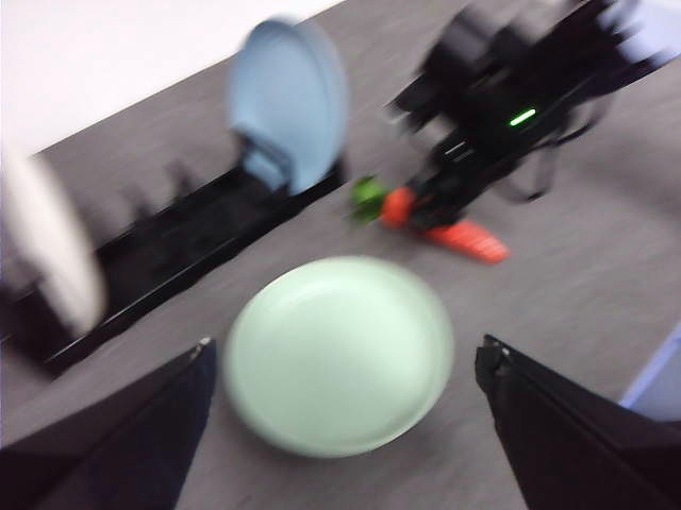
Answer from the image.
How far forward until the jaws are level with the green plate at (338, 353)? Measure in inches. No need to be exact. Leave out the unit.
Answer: 11
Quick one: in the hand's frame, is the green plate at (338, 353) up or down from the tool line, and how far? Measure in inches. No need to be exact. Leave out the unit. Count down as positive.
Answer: 7
